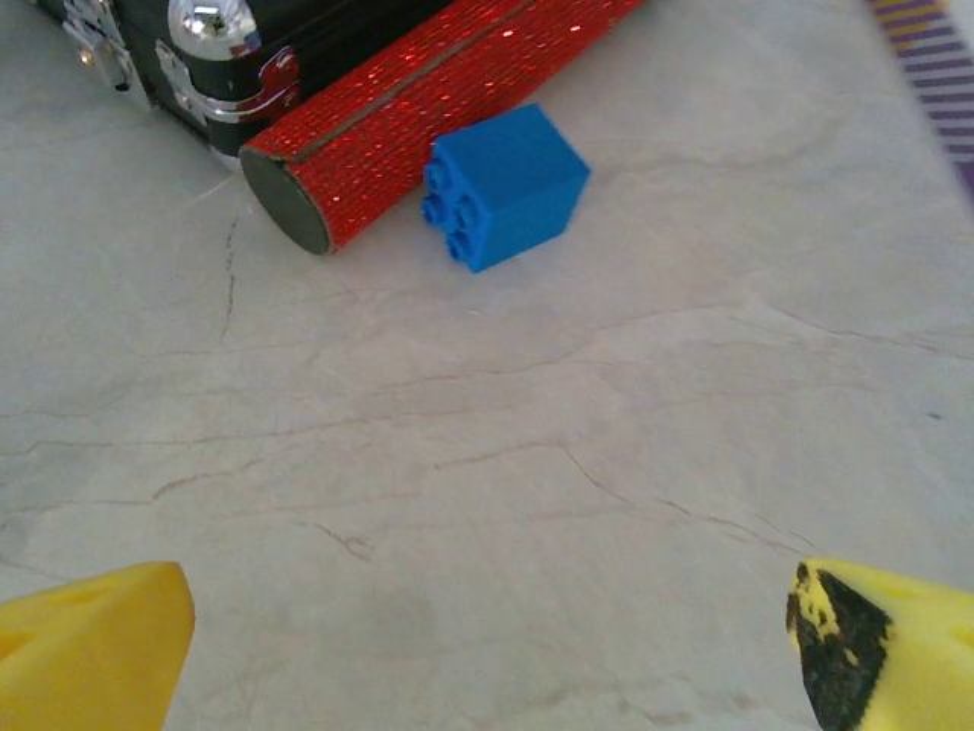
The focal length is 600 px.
[INFO] axial distance tip to the blue block: 114 mm
[INFO] L/R offset from the fingertips to the blue block: Right: 6 mm
[INFO] Own-frame vertical end effector shift toward the blue block: Up
